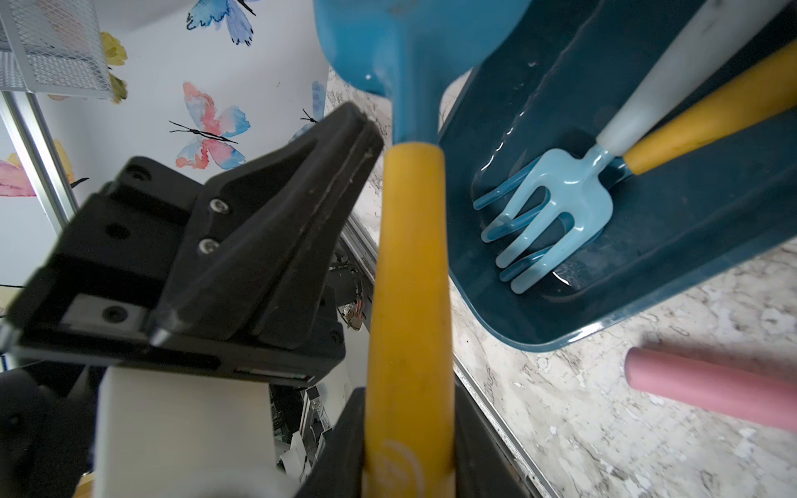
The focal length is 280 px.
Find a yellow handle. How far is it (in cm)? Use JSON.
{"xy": [408, 467], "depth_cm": 6.3}
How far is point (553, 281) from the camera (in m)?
0.229
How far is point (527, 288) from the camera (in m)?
0.235
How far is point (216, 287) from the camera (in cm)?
8.5
